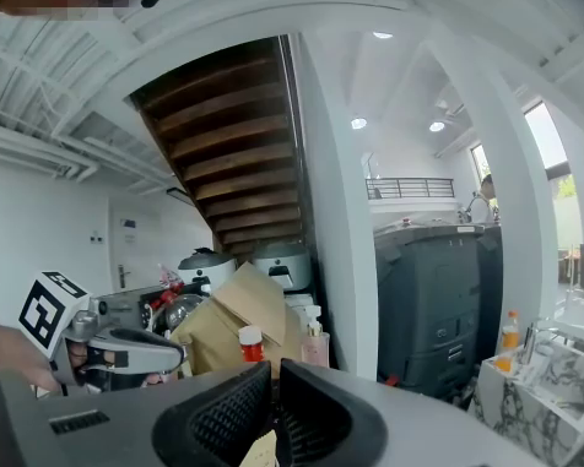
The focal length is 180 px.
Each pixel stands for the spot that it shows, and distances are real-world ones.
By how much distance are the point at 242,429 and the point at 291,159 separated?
1928mm

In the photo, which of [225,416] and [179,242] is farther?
[179,242]

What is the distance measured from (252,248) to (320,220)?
1.293 metres

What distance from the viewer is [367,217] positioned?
72.8 centimetres

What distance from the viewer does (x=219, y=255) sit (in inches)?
62.85

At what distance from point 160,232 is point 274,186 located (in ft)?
7.260

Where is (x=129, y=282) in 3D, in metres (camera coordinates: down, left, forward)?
(0.607, 2.293, 1.991)

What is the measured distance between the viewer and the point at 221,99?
137.1cm

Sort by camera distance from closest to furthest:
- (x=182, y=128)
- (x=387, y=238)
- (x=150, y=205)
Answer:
(x=387, y=238) → (x=182, y=128) → (x=150, y=205)

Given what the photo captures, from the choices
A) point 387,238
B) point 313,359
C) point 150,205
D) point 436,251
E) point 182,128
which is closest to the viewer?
point 313,359

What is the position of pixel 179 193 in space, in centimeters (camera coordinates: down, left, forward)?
(-69.2, 174.8, 264.5)

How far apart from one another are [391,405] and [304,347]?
1.416ft

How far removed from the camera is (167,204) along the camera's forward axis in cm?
283.7

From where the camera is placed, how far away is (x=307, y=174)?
218.1 cm

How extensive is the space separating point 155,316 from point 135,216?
2420 millimetres

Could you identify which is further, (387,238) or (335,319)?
(335,319)

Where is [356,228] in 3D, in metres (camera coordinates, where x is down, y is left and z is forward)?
(-0.023, -0.256, 0.727)

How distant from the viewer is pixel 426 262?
721 mm

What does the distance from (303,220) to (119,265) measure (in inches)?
101.77

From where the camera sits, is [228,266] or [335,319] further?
[228,266]

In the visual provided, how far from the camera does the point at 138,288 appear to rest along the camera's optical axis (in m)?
2.125

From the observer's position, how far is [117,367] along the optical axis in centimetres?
10.8

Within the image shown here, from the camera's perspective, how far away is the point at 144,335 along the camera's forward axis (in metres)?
0.179
